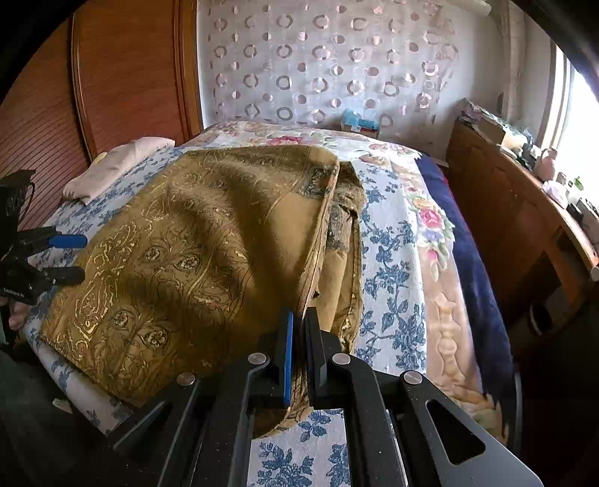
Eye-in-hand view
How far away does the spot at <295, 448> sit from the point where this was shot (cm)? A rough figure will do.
12 centimetres

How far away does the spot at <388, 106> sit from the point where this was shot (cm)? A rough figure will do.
156 centimetres

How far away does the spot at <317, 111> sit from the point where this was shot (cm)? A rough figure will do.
174 centimetres

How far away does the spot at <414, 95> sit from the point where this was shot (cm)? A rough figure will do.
141 centimetres

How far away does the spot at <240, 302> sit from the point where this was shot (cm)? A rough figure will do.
16 centimetres

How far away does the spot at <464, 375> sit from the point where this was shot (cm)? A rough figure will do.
39 centimetres

